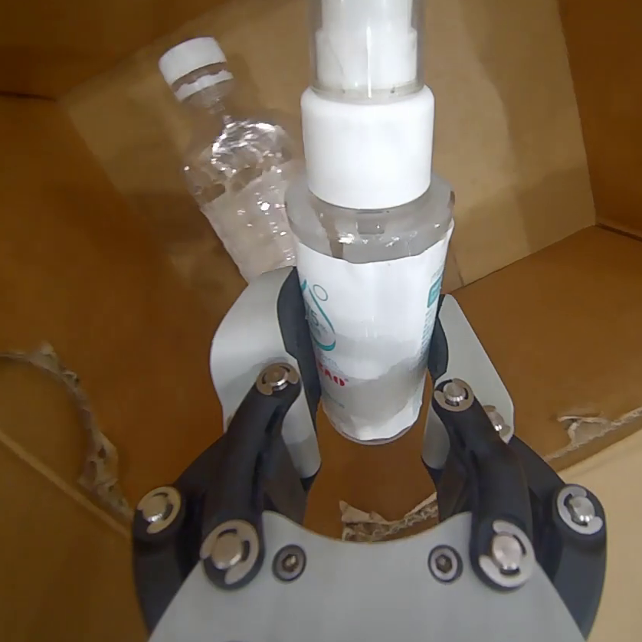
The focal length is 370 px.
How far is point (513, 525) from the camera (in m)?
0.063
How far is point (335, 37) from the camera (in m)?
0.066
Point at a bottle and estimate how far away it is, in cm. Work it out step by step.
Location: (240, 165)
Edges: (183, 175), (286, 133)
Apparent span = sqrt((286 - 183)^2 + (175 - 133)^2) = 111 px
Real span ≈ 5.9 cm
Depth = focal length * real span / apparent span = 370 * 5.9 / 111 = 19.7 cm
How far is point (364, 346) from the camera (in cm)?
10.1
